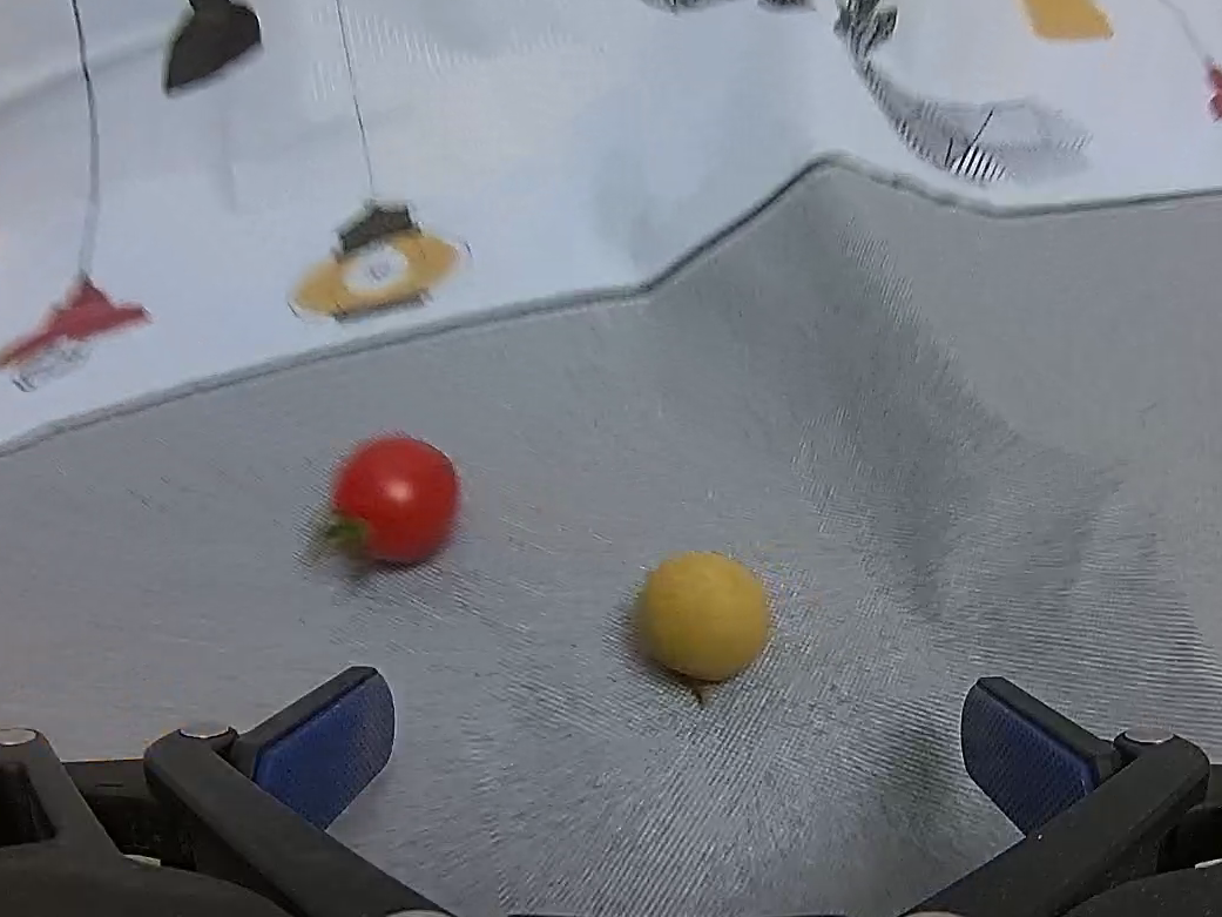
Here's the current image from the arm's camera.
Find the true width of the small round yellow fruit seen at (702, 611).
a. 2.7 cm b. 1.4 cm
a

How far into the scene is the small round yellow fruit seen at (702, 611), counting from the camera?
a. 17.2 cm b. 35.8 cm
a

